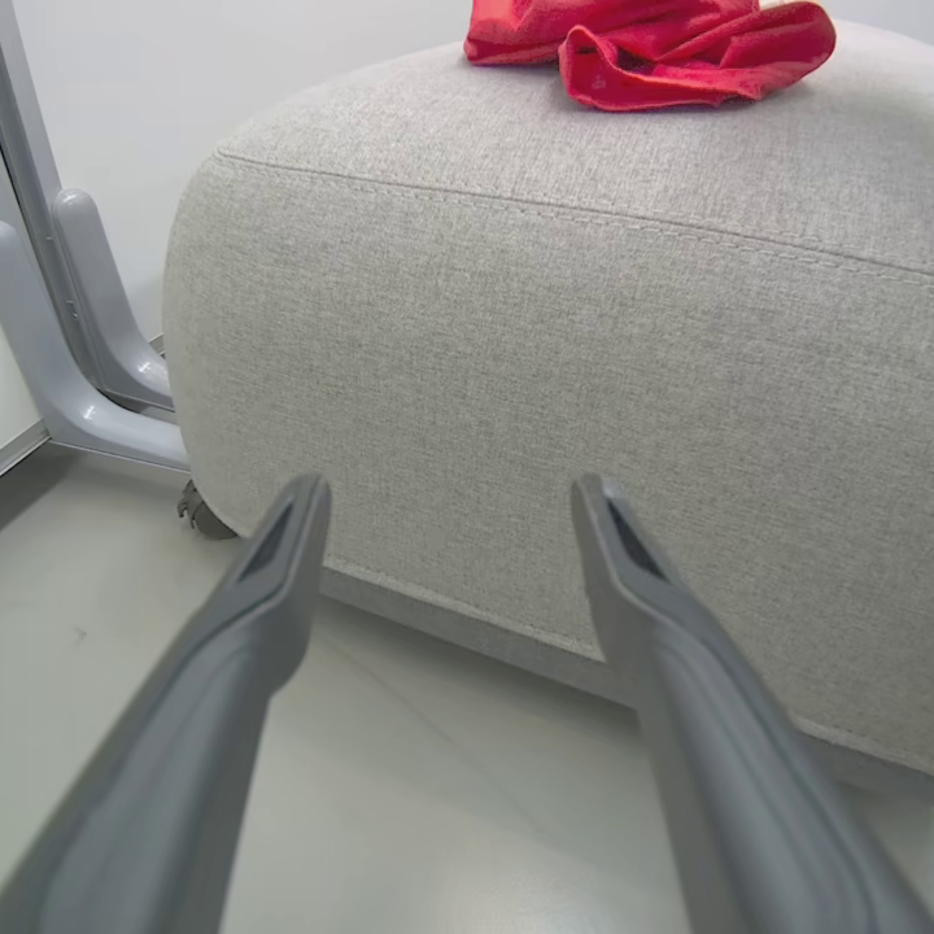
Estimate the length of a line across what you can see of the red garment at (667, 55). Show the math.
Real size ≈ 17.4 cm
Opposite edges: (466, 55), (829, 55)
Size in pixels = 829 - 466 = 363 px
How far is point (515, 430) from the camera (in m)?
0.267
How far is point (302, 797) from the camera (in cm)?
38.4
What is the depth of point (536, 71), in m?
0.311
